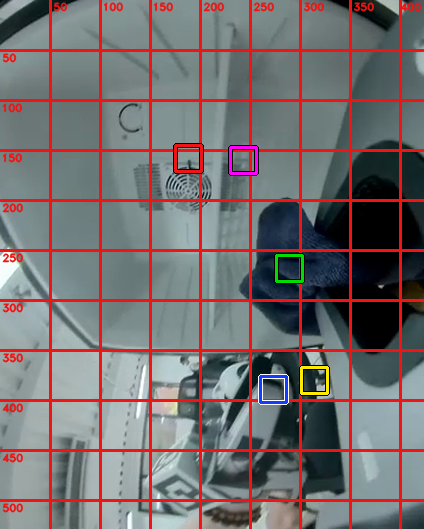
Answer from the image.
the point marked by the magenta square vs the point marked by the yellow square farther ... point marked by the yellow square
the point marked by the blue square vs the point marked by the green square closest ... point marked by the green square
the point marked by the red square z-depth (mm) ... 269
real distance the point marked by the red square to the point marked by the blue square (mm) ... 329
